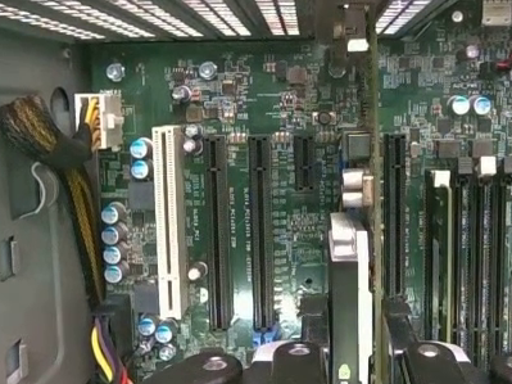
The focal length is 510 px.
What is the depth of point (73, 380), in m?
0.217
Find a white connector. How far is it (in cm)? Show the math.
Position in the image: (168, 138)
Opposite edges: (167, 126), (172, 317)
Apparent size = sqrt((172 - 167)**2 + (317 - 126)**2) = 191 px
Actual size ~ 8.5 cm
Depth = focal length * actual size / apparent size = 510 * 8.5 / 191 = 22.7 cm
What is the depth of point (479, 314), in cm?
23.8
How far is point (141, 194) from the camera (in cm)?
22.7
